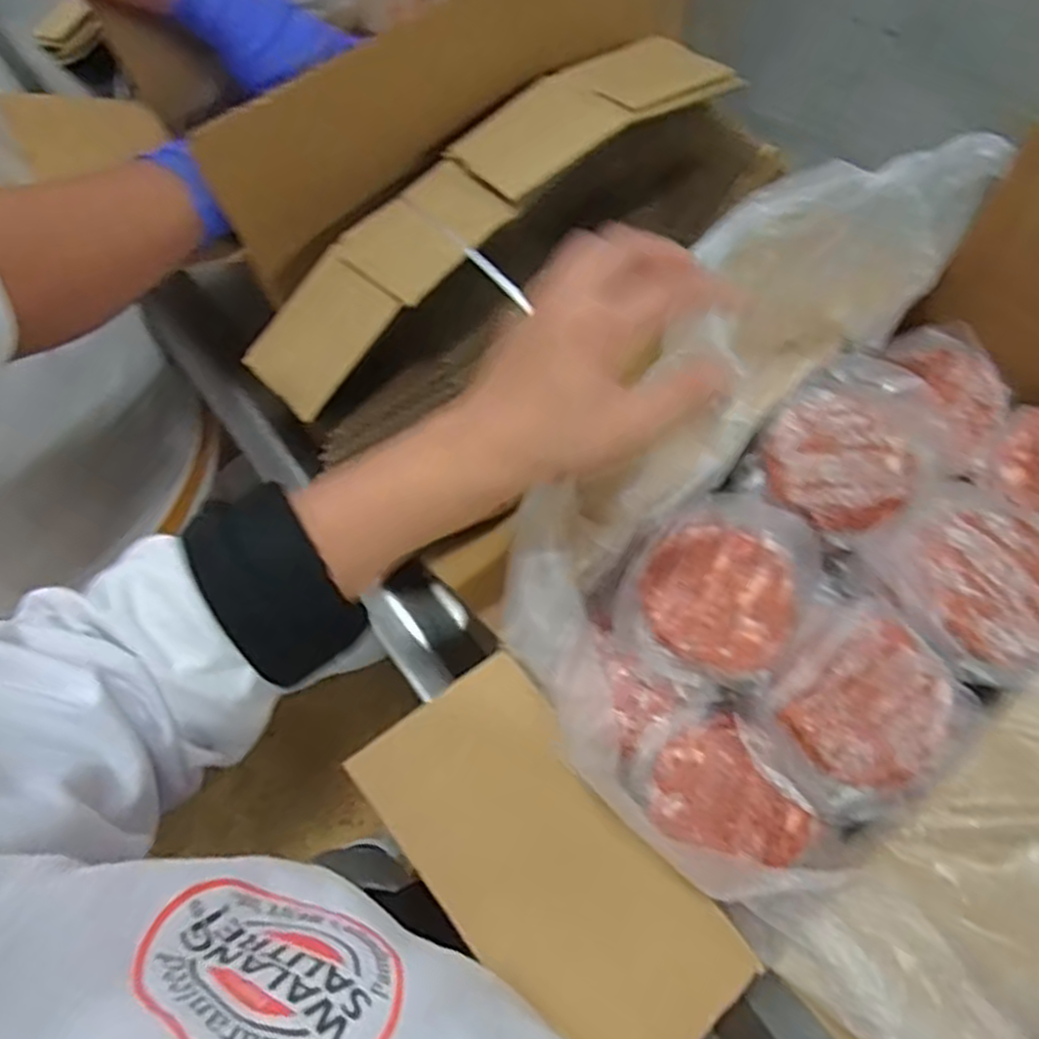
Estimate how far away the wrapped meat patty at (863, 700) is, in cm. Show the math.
Edges: (804, 623), (951, 760)
Actual size: about 11.4 cm
Size in the image = sqrt((951 - 804)^2 + (760 - 623)^2) = 201 px
Focal length: about 750 px
Distance from the camera = focal length * actual size / size in the image = 750 * 11.4 / 201 = 42.5 cm
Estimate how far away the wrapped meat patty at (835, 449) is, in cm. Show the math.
Edges: (775, 501), (922, 380)
Actual size: about 12.1 cm
Size in the image = sqrt((922 - 775)^2 + (501 - 380)^2) = 190 px
Distance from the camera = focal length * actual size / size in the image = 750 * 12.1 / 190 = 47.8 cm
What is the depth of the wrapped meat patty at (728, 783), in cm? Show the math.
Edges: (680, 731), (789, 866)
Actual size: about 10.1 cm
Size in the image = sqrt((789 - 680)^2 + (866 - 731)^2) = 174 px
Distance from the camera = focal length * actual size / size in the image = 750 * 10.1 / 174 = 43.5 cm
